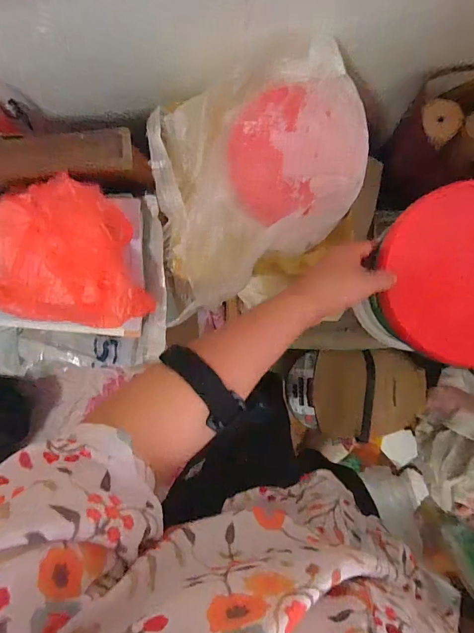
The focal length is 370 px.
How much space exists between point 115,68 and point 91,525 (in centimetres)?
82.1

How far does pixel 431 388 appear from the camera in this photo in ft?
3.322

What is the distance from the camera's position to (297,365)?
1.019 metres

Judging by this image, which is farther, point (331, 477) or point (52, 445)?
point (331, 477)

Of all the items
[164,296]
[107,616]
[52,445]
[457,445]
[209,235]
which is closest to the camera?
[107,616]

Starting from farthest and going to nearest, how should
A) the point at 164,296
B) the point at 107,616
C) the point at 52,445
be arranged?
the point at 164,296 > the point at 52,445 > the point at 107,616

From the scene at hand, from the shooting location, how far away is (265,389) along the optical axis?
3.813 feet

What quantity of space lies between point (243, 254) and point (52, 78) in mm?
504

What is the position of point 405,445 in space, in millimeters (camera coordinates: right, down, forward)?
(537, 409, 1183)

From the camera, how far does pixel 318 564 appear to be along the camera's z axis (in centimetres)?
21.8

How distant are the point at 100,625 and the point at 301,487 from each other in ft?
0.830

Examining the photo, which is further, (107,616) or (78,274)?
(78,274)

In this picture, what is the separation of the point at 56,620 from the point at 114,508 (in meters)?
0.056

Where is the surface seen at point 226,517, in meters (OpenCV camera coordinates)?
(-0.008, 0.150, 0.277)

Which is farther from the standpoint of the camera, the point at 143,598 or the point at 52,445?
the point at 52,445

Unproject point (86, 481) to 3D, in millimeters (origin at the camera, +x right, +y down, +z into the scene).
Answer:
(-93, 102, 228)

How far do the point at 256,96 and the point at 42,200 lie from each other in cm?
32.6

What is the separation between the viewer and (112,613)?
0.182m

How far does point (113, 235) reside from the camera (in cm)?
55.4

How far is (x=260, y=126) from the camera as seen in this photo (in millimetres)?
516

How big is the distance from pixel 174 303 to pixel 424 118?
1.661 feet

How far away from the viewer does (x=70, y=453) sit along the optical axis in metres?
0.244

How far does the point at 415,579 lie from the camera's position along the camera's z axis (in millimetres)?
401
